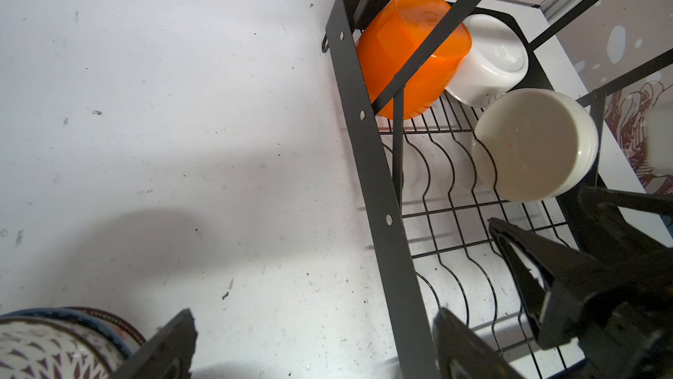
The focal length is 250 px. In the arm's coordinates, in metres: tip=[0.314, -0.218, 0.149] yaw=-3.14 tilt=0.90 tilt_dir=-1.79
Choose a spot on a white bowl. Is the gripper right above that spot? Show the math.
White bowl: at (537, 133)
Spot straight below the gripper: (266, 304)
Offset right in the image ≈ 0.259 m
Offset up in the image ≈ 0.149 m
Image right, in the arm's axes = (cos(yaw), sin(yaw)) = (cos(-3.14), sin(-3.14)) = (-1.000, -0.002)
Image up, in the arm's axes = (-sin(yaw), cos(yaw)) = (0.002, -1.000)
Move = offset right × image right + offset up × image up = 0.259 × (-1.000, -0.002) + 0.149 × (0.002, -1.000) = (-0.259, -0.150) m
Goal = tip + move = (0.314, -0.218) + (-0.259, -0.150) = (0.055, -0.368) m
Length of the move = √((-0.259)² + (-0.150)²) = 0.299 m
Lined up (within 0.02 m)? 0.299 ≥ 0.02, so no
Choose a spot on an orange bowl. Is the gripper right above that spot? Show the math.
Orange bowl: at (407, 19)
Spot straight below the gripper: (266, 304)
Offset right in the image ≈ 0.103 m
Offset up in the image ≈ 0.228 m
Image right, in the arm's axes = (cos(yaw), sin(yaw)) = (cos(-3.14), sin(-3.14)) = (-1.000, -0.002)
Image up, in the arm's axes = (-sin(yaw), cos(yaw)) = (0.002, -1.000)
Move = offset right × image right + offset up × image up = 0.103 × (-1.000, -0.002) + 0.228 × (0.002, -1.000) = (-0.103, -0.228) m
Goal = tip + move = (0.314, -0.218) + (-0.103, -0.228) = (0.211, -0.446) m
Length of the move = √((-0.103)² + (-0.228)²) = 0.250 m
Lined up (within 0.02 m)? 0.250 ≥ 0.02, so no
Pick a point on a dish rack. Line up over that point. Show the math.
Dish rack: at (427, 214)
Spot straight below the gripper: (266, 304)
Offset right in the image ≈ 0.170 m
Offset up in the image ≈ 0.082 m
Image right, in the arm's axes = (cos(yaw), sin(yaw)) = (cos(-3.14), sin(-3.14)) = (-1.000, -0.002)
Image up, in the arm's axes = (-sin(yaw), cos(yaw)) = (0.002, -1.000)
Move = offset right × image right + offset up × image up = 0.170 × (-1.000, -0.002) + 0.082 × (0.002, -1.000) = (-0.170, -0.082) m
Goal = tip + move = (0.314, -0.218) + (-0.170, -0.082) = (0.144, -0.300) m
Length of the move = √((-0.170)² + (-0.082)²) = 0.189 m
Already lined up (within 0.02 m)? 0.189 ≥ 0.02, so no
